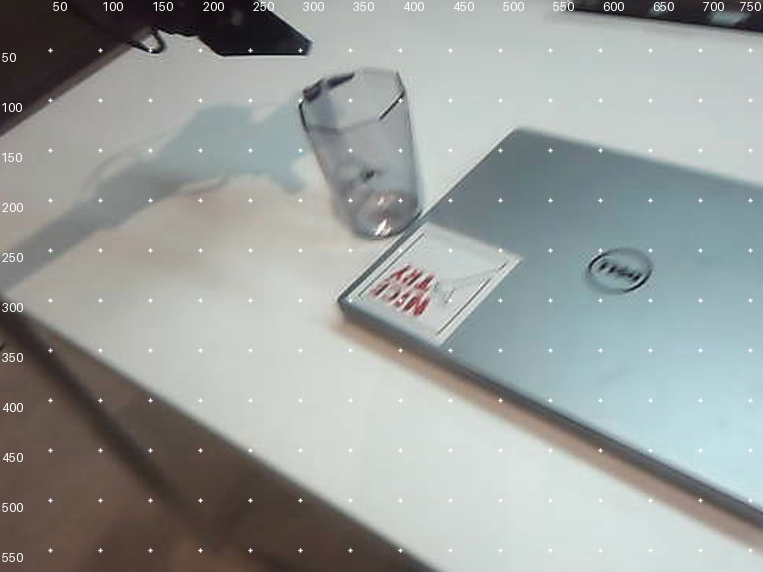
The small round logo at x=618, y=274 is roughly 4.1 cm across.
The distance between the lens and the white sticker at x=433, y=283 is 50.2 cm.
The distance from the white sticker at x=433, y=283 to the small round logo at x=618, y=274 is 12.5 cm.
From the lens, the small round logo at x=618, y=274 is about 47.0 cm away.
